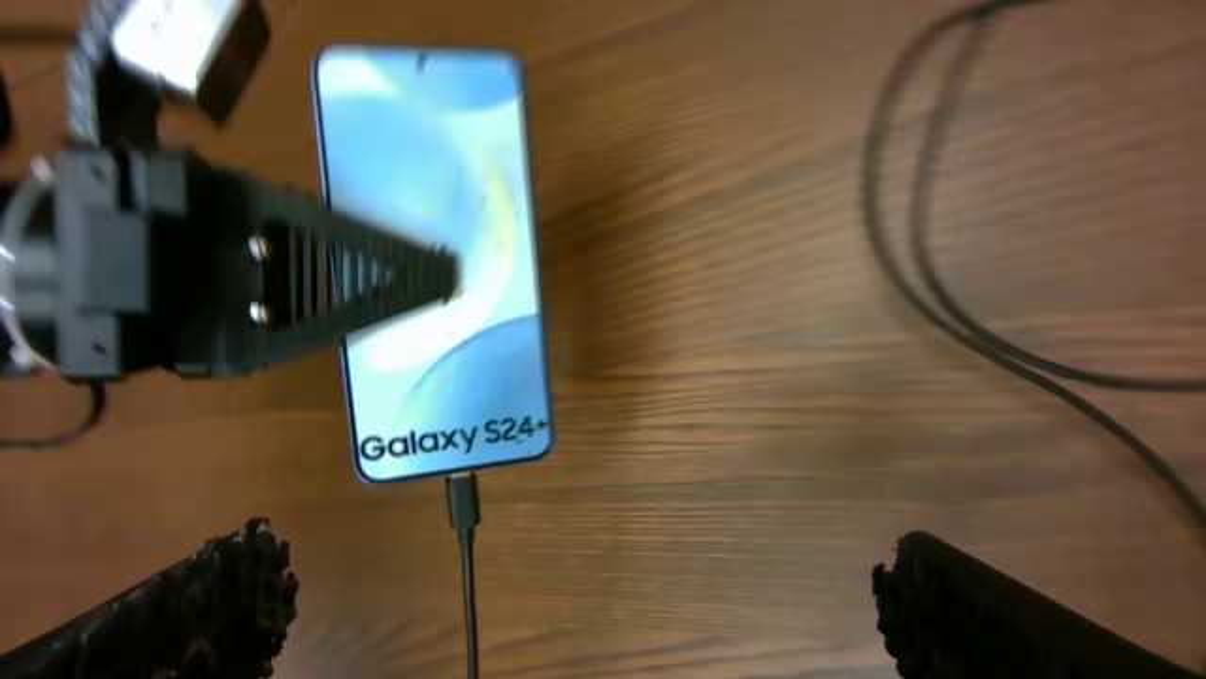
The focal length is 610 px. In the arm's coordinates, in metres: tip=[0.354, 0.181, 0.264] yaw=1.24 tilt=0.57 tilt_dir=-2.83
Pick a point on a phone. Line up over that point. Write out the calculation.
Phone: pixel (417, 106)
Where the gripper would land: (770, 408)
Gap right in the image ≈ -0.114 m
Gap up in the image ≈ 0.125 m
Image right, in the arm's axes = (cos(yaw), sin(yaw)) = (cos(1.24), sin(1.24)) = (0.325, 0.946)
Image up, in the arm's axes = (-sin(yaw), cos(yaw)) = (-0.946, 0.325)
Move = gap right * image right + gap up * image up = -0.114 * (0.325, 0.946) + 0.125 * (-0.946, 0.325) = (-0.155, -0.067) m
Goal = tip + move = (0.354, 0.181) + (-0.155, -0.067) = (0.199, 0.114) m
Length of the move = sqrt((-0.155)^2 + (-0.067)^2) = 0.169 m
Lined up before the move (within 0.02 m)? 0.169 >= 0.02, so no
